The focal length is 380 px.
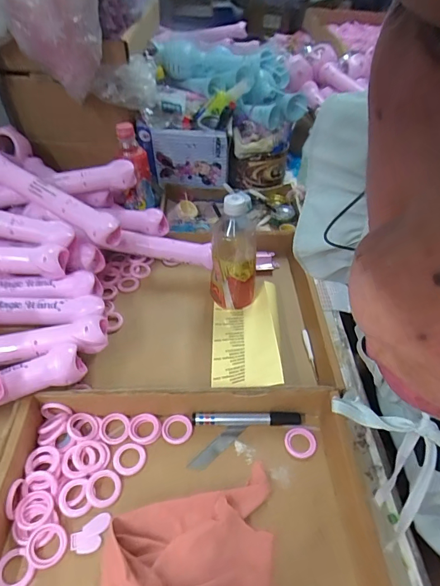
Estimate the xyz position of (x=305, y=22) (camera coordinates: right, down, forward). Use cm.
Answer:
(31.2, -98.4, 139.3)

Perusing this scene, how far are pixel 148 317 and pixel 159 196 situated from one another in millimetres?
306

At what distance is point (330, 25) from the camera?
4.545ft

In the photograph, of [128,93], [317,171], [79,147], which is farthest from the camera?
[79,147]

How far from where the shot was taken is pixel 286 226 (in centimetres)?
78.7

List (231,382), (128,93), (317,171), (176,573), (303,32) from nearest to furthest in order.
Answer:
(317,171) → (176,573) → (231,382) → (128,93) → (303,32)

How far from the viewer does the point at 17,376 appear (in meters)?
0.439

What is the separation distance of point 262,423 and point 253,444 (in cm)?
2.9

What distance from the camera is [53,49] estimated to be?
57.0cm

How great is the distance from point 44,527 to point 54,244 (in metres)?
0.351

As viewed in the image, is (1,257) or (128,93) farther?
(128,93)

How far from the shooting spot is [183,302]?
2.147ft

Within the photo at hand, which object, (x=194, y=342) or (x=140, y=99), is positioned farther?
(x=140, y=99)

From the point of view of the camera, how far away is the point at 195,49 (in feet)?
2.724

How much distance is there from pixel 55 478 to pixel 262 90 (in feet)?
2.688

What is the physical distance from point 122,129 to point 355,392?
560 millimetres

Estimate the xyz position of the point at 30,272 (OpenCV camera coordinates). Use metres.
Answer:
(-0.270, -0.030, 0.545)

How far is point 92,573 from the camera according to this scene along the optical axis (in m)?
0.376

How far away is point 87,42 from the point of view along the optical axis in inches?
23.66

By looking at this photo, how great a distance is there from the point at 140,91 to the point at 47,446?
1.991 feet

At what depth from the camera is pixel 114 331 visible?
1.953 feet

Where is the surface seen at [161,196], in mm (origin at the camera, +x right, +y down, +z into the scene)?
(-125, -205, 814)

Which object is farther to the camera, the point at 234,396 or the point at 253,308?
the point at 253,308
